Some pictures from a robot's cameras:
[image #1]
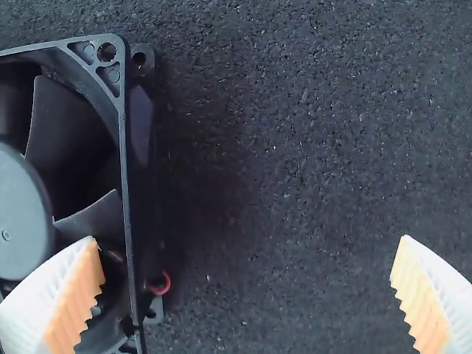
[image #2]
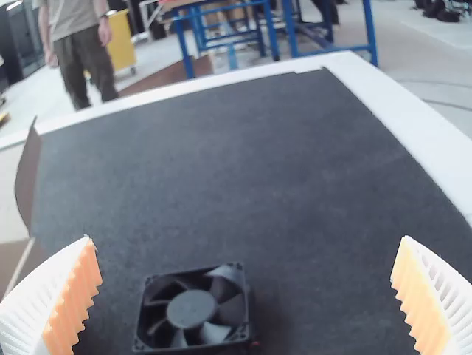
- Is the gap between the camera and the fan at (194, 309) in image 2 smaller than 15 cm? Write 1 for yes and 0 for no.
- 0
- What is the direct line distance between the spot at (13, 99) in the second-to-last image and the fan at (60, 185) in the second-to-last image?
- Roughly 2.9 cm
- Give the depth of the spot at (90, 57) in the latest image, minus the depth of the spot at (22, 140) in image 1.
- 211.2 cm
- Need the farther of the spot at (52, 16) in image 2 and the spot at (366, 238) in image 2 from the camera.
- The spot at (52, 16) in image 2
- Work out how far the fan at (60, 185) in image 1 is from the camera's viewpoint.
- Roughly 10.1 cm
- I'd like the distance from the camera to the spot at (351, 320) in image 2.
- Roughly 30.6 cm
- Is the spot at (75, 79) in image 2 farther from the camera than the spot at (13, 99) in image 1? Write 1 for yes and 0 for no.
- 1
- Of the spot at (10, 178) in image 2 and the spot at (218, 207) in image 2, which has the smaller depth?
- The spot at (10, 178) in image 2
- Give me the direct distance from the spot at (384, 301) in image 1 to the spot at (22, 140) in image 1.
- Roughly 12.8 cm
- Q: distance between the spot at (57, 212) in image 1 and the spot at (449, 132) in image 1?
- Roughly 12.1 cm
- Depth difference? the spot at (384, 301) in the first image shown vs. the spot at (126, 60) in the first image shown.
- Roughly 4.5 cm
